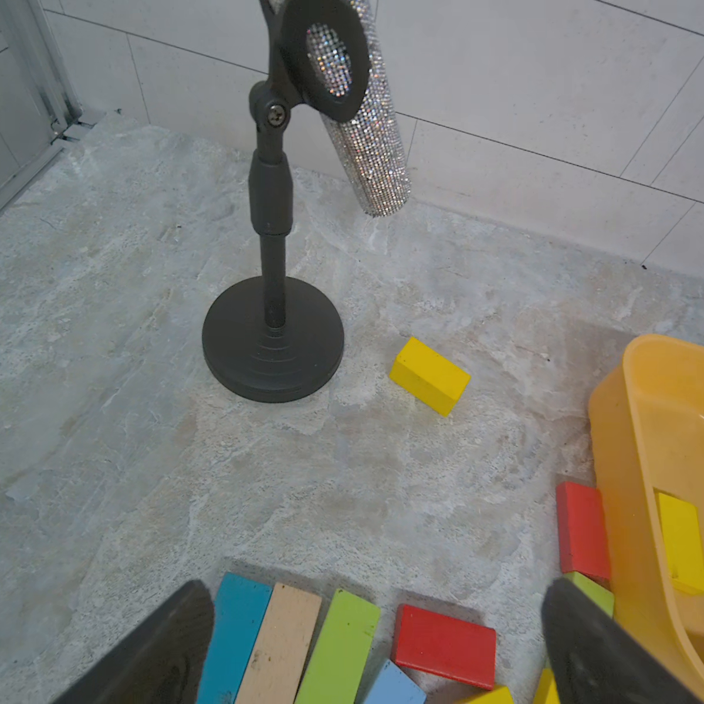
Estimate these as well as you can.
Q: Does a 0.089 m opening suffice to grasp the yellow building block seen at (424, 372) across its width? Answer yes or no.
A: Yes.
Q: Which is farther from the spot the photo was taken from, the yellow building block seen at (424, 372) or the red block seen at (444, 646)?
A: yellow building block
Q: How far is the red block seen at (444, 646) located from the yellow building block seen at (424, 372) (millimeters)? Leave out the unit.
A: 163
